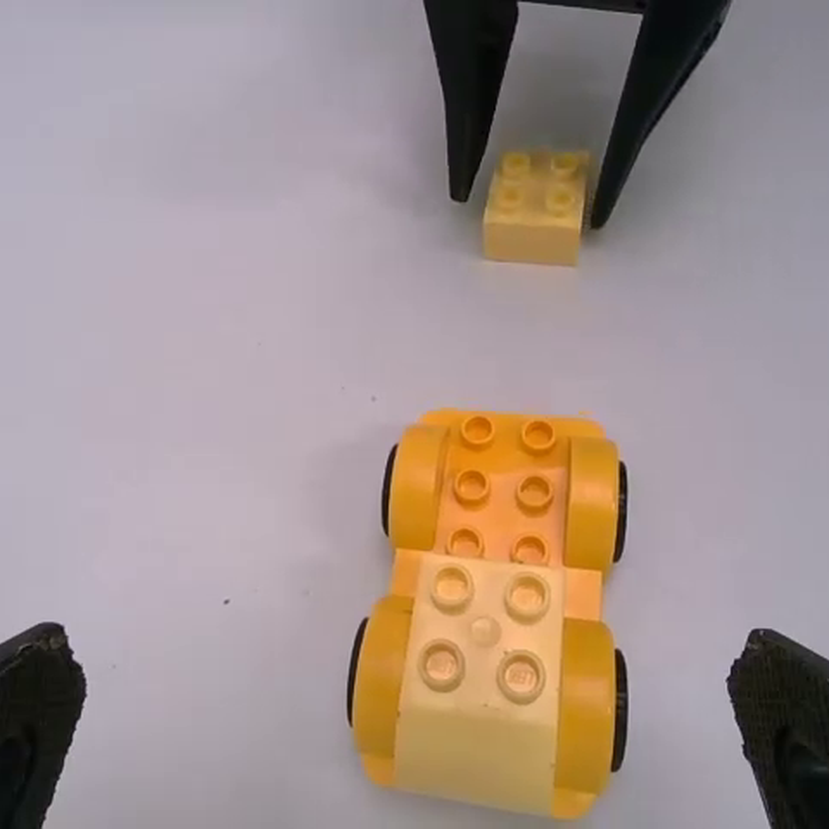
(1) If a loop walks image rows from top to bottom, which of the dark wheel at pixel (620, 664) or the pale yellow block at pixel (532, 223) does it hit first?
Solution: The pale yellow block
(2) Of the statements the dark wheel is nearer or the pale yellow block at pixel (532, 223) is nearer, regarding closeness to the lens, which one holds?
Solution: The dark wheel is nearer
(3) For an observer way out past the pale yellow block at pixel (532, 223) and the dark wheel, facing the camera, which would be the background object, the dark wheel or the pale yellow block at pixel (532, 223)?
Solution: The dark wheel
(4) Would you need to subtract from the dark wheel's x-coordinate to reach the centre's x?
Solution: Yes
